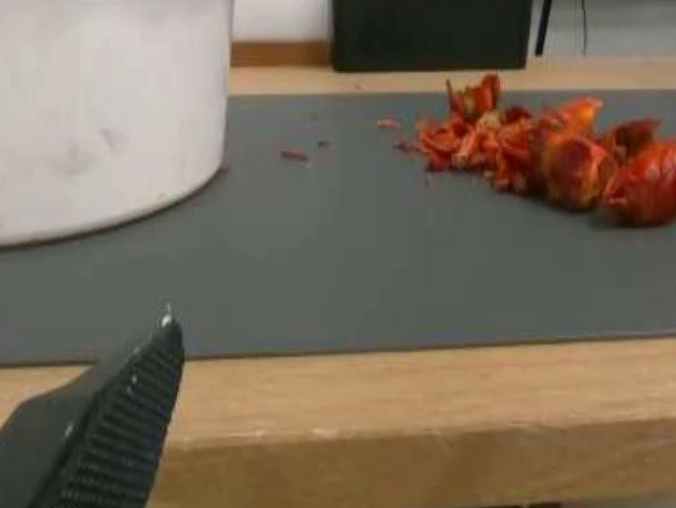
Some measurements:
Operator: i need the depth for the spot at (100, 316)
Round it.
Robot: Approximately 22 centimetres
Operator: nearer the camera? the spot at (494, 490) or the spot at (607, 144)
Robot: The spot at (494, 490)
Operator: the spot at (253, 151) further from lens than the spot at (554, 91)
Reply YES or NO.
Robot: NO
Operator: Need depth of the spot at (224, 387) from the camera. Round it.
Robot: Approximately 18 centimetres
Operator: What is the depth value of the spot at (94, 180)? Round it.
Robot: Approximately 27 centimetres
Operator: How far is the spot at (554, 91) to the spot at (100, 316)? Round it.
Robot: Approximately 47 centimetres
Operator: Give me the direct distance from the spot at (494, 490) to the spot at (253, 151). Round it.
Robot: Approximately 27 centimetres
